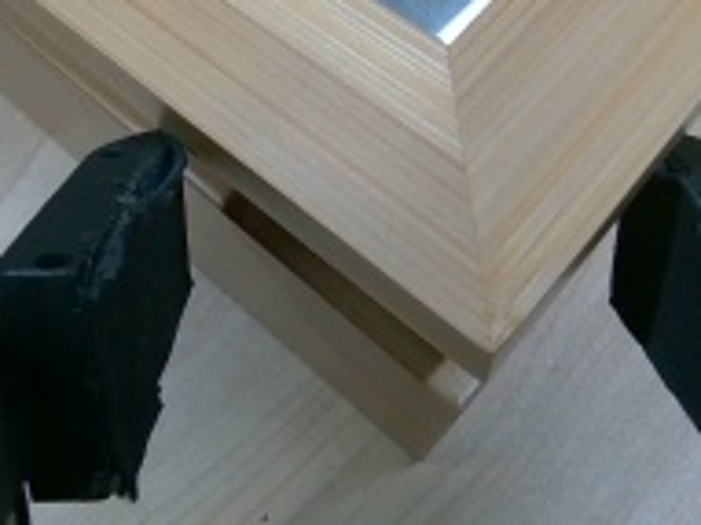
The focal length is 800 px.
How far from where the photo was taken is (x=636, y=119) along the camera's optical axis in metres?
0.084

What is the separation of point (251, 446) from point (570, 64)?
0.365ft

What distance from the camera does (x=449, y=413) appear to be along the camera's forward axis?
10.6 cm

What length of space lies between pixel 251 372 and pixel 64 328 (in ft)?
0.328

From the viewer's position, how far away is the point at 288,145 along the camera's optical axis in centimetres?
8.6

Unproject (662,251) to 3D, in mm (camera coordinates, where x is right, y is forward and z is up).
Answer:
(36, 92, 1)

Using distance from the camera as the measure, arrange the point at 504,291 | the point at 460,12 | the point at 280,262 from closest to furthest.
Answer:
the point at 504,291
the point at 280,262
the point at 460,12

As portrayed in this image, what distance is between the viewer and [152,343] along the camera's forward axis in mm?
91

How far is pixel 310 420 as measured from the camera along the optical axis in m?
0.170

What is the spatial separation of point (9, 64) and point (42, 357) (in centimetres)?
10.8

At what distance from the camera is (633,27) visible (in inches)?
3.44

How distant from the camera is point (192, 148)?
0.096 meters

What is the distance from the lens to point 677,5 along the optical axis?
0.288ft

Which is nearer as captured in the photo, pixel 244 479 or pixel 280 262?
pixel 280 262

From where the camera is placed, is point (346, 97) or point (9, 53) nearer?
point (346, 97)

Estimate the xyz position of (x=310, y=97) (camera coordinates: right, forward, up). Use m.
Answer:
(-0.004, 0.088, 0.018)

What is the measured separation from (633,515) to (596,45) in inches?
4.35

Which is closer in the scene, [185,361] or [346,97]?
[346,97]

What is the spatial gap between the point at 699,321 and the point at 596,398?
0.284 ft

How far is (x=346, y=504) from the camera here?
0.541ft

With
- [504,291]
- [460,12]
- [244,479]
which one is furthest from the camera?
[244,479]

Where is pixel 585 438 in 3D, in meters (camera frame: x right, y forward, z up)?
(0.049, 0.168, -0.036)

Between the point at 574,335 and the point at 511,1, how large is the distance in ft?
0.332
